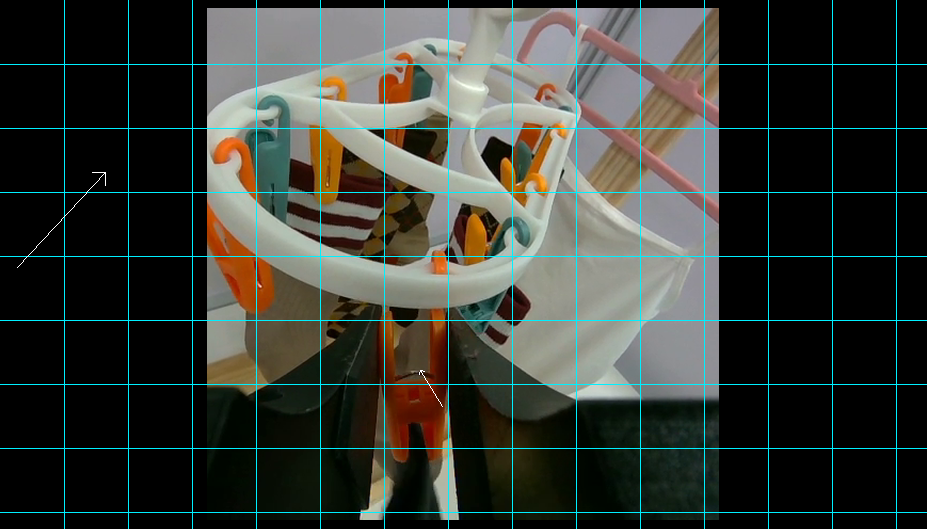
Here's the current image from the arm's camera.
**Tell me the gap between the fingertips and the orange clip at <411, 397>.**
0.029 metres.

